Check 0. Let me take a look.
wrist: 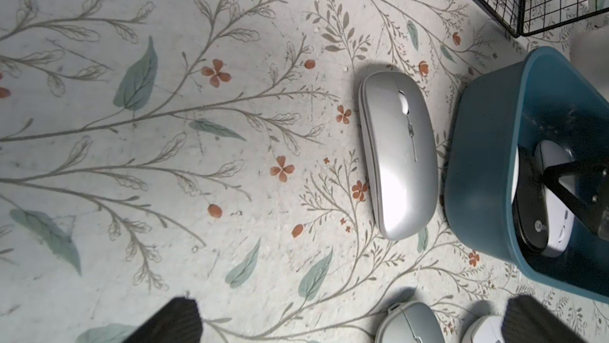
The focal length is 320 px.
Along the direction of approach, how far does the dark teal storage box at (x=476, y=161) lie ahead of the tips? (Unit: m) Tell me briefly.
0.139 metres along the approach axis.
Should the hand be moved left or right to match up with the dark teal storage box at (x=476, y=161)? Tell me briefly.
Right for the dark teal storage box at (x=476, y=161).
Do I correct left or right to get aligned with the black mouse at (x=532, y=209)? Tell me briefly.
Right, as far as I can tell.
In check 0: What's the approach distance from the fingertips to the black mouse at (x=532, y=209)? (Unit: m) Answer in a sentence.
That'd be 0.160 metres.
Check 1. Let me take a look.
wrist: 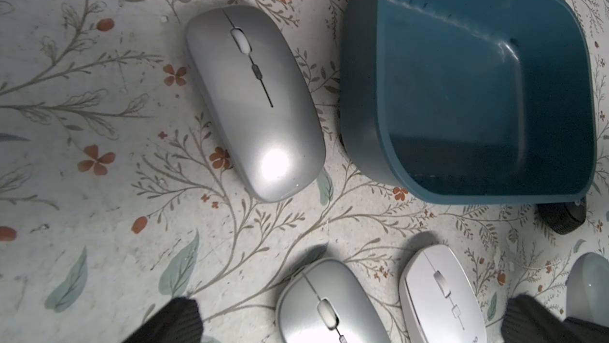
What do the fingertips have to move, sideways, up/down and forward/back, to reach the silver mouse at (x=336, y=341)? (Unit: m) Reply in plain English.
0.006 metres to the left, 0.101 metres down and 0.054 metres forward in the hand's frame.
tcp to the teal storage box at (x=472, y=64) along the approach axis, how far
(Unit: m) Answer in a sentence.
I'd say 0.238 metres.
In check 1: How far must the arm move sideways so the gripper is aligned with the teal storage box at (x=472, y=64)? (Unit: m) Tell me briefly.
0.119 metres to the right.
